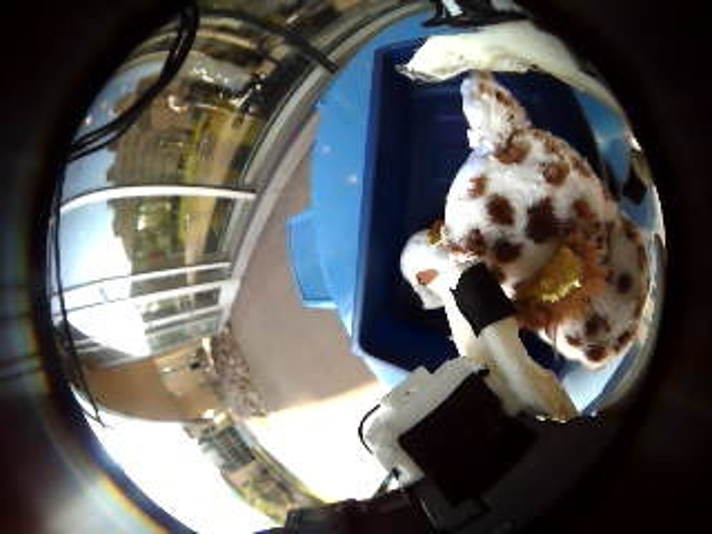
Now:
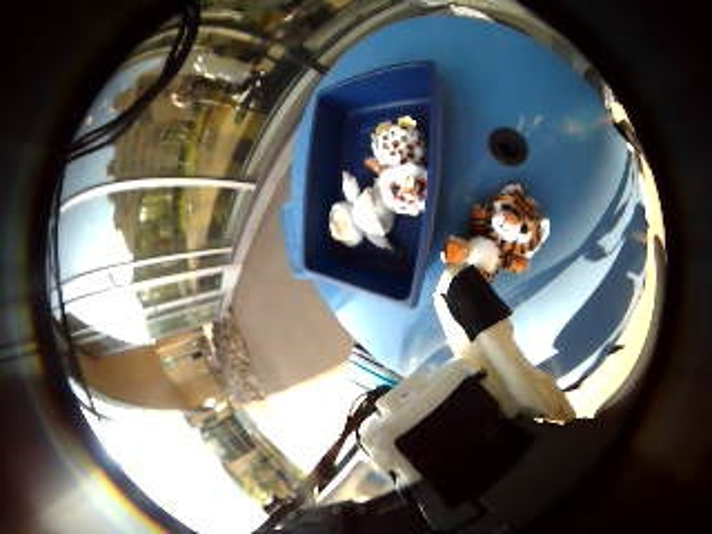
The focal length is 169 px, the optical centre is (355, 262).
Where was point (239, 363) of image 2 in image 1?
[238, 379]
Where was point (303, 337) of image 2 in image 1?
[309, 360]
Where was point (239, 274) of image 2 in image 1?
[237, 290]
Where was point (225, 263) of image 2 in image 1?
[223, 278]
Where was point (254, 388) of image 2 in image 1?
[254, 404]
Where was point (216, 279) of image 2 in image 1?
[214, 294]
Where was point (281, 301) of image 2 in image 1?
[283, 321]
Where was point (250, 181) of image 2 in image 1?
[249, 190]
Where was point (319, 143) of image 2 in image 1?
[381, 125]
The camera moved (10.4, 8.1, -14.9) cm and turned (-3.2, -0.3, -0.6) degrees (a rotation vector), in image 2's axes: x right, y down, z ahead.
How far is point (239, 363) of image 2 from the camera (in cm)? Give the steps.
In image 1: (238, 379)
Lens distortion: too large to triangulate
Depth by eye ~ 349.9 cm
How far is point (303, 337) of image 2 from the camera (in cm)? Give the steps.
In image 1: (309, 360)
Lens distortion: too large to triangulate
Depth by eye ~ 183.4 cm
